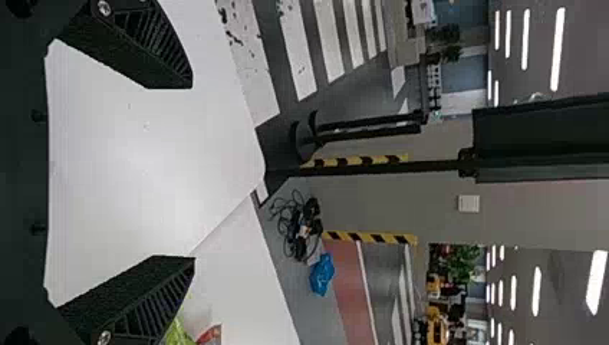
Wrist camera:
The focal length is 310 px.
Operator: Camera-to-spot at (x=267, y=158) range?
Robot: Maybe 6.6 feet.
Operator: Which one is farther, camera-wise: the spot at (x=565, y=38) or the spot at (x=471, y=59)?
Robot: The spot at (x=471, y=59) lies farther out.
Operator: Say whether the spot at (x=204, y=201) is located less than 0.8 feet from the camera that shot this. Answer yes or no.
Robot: no
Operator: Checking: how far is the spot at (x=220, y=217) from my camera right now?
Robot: I'd estimate 1.6 feet.
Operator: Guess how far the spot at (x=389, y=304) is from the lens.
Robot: Roughly 16.8 feet from the viewpoint.
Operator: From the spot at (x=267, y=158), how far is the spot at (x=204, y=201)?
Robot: I get 5.1 feet.
